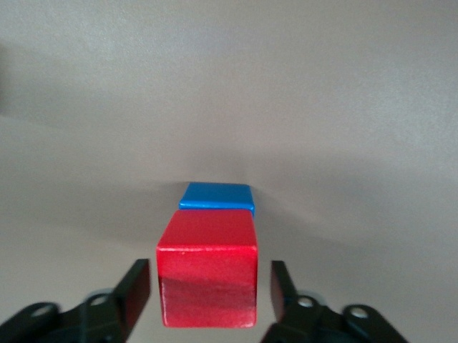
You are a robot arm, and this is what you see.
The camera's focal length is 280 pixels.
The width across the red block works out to 5 cm.
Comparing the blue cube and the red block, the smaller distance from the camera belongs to the red block.
